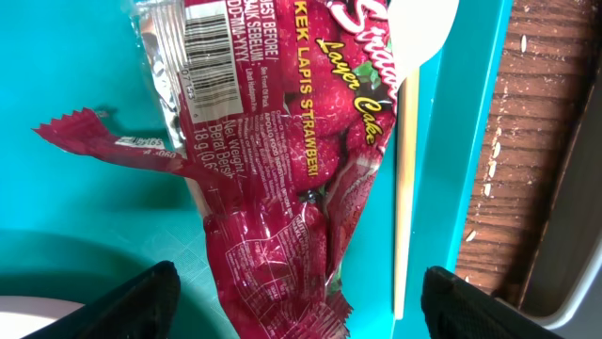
Could you work out how far sideways the hand has to go to line up with the teal tray at (101, 217)? Don't use digits.
Answer: Eight centimetres left.
depth of the teal tray at (101, 217)
Don't use digits.
Answer: Twelve centimetres.
